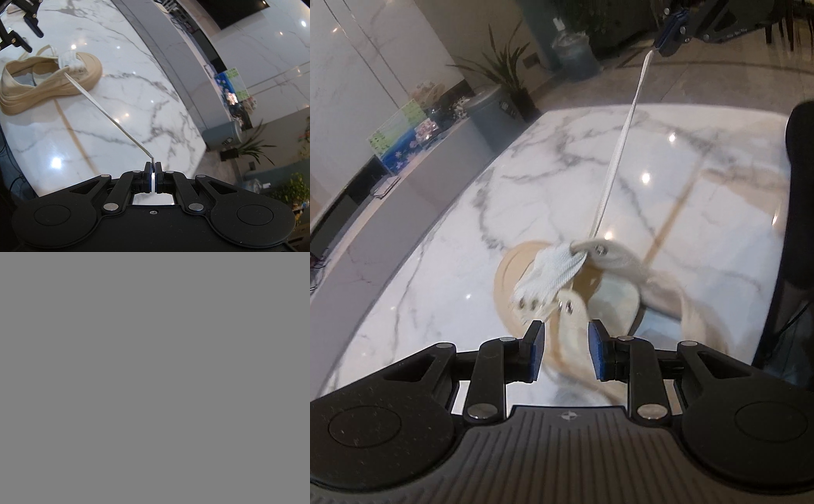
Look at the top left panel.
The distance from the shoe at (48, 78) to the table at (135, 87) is 1ft.
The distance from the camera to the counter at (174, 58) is 5ft.
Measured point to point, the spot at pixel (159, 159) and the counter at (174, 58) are 4ft apart.
